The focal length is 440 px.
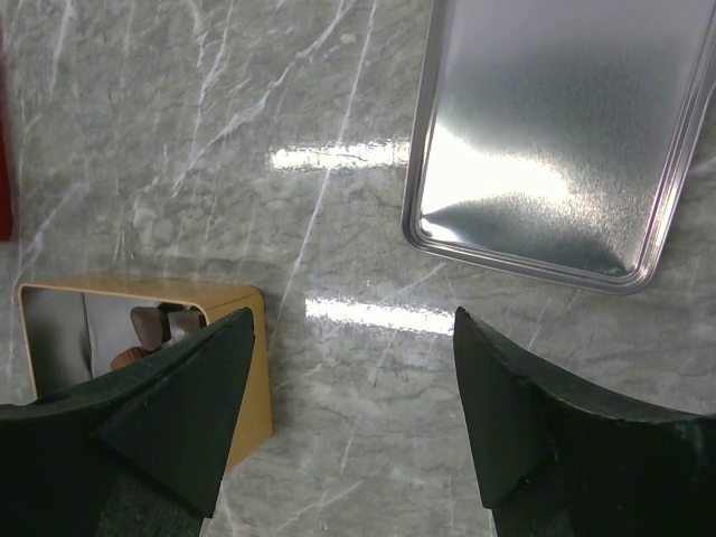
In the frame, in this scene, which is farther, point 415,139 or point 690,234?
point 415,139

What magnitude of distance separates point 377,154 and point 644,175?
5.10 inches

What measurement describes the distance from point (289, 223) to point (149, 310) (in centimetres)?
12.7

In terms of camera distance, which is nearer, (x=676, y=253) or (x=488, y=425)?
(x=488, y=425)

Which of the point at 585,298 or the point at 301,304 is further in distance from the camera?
the point at 301,304

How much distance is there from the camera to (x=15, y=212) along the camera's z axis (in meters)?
0.396

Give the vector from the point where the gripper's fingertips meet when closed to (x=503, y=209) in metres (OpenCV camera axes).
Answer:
(0.074, -0.047, 0.071)

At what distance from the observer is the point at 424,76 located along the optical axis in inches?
8.77

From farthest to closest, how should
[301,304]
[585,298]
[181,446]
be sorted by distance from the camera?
[301,304] > [585,298] > [181,446]

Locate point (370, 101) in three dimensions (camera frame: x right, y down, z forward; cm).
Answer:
(0.2, -9.0, 24.1)

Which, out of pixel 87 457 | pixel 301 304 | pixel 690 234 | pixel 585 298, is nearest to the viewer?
pixel 87 457

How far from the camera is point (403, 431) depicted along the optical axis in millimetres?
266

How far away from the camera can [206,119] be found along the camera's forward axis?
0.949 feet

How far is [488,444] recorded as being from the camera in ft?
0.339

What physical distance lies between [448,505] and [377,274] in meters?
0.144

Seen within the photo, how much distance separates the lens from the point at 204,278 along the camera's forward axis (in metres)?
0.312

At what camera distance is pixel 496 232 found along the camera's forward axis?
0.732ft

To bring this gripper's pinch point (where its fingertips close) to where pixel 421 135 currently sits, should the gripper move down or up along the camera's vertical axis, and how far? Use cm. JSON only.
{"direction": "up", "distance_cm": 8.7}

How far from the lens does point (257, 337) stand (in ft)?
0.938

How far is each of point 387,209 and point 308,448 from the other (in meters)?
0.172

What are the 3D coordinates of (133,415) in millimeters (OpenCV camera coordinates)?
(-39, 25, 73)

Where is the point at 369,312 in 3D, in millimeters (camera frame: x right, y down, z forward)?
(2, 28, 262)

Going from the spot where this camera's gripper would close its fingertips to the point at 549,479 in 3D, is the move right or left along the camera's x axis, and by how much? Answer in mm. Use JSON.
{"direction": "right", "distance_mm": 34}

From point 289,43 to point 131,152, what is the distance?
15.2 centimetres

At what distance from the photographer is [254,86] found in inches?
10.62

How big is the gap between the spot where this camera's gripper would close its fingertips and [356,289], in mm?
114

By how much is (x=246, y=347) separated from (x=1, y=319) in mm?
442
